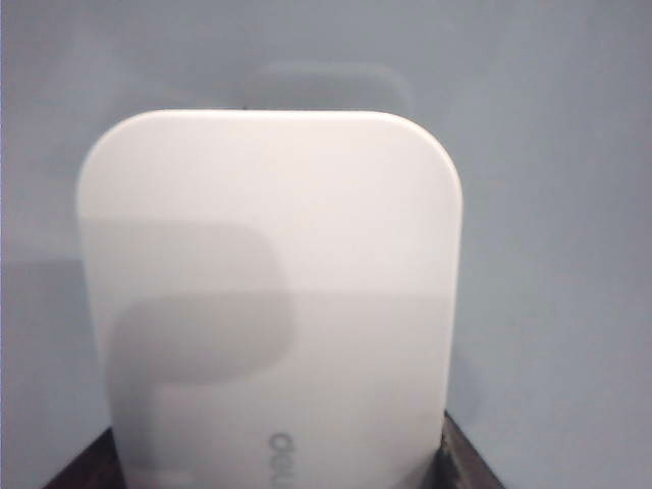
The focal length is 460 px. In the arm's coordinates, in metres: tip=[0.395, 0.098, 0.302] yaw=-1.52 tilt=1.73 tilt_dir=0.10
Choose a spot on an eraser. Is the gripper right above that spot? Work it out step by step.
Eraser: at (271, 295)
Going straight down, the gripper lands at: (288, 423)
Offset right in the image ≈ -0.010 m
Offset up in the image ≈ -0.002 m
Image right, in the arm's axes = (cos(yaw), sin(yaw)) = (cos(-1.52), sin(-1.52)) = (0.051, -0.999)
Image up, in the arm's axes = (-sin(yaw), cos(yaw)) = (0.999, 0.051)
Move = offset right * image right + offset up * image up = -0.010 * (0.051, -0.999) + (-0.002) * (0.999, 0.051) = (-0.003, 0.010) m
Target = tip + move = (0.395, 0.098) + (-0.003, 0.010) = (0.392, 0.108) m
Length of the move = sqrt((-0.003)^2 + 0.010^2) = 0.010 m
Lined up (within 0.02 m)? 0.010 < 0.02, so yes
